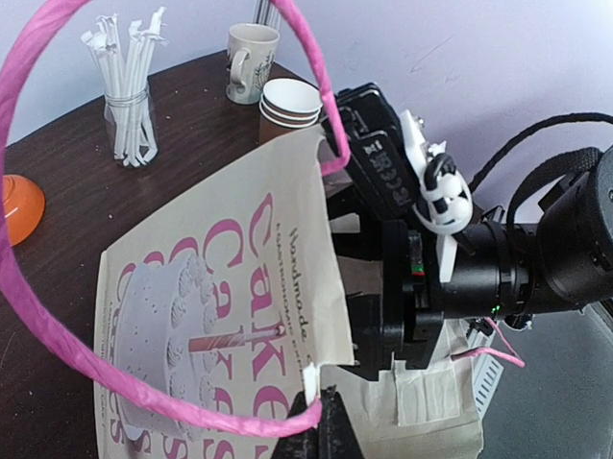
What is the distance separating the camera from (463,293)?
149 millimetres

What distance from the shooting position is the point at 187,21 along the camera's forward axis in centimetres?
57.1

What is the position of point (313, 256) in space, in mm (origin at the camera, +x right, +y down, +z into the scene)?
(3, 10, 112)

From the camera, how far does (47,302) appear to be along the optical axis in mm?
300

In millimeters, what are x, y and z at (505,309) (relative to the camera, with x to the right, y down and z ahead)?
(110, 44, 152)

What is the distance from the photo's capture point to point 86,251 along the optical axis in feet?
1.15

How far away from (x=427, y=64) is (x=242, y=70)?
0.36 meters

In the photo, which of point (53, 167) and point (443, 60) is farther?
point (443, 60)

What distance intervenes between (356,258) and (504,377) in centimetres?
36.5

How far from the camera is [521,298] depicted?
5.81 inches

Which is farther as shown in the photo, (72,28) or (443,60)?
(443,60)

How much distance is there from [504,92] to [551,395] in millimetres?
543

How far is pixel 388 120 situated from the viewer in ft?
0.38

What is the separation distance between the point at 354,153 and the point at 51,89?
0.62 m

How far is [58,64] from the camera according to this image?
1.334 ft

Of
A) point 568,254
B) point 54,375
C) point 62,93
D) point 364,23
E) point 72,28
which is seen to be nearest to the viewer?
point 568,254

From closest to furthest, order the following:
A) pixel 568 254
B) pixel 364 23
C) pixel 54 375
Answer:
pixel 568 254 → pixel 54 375 → pixel 364 23

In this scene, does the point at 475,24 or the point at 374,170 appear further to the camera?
the point at 475,24

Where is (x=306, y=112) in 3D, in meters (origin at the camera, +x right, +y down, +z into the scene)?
(-0.001, -0.159, 0.422)

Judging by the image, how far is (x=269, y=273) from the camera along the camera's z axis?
132 mm

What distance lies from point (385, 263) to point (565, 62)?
1.815 feet

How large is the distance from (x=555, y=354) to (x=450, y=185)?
0.56 m

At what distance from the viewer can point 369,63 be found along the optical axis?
63.8 cm
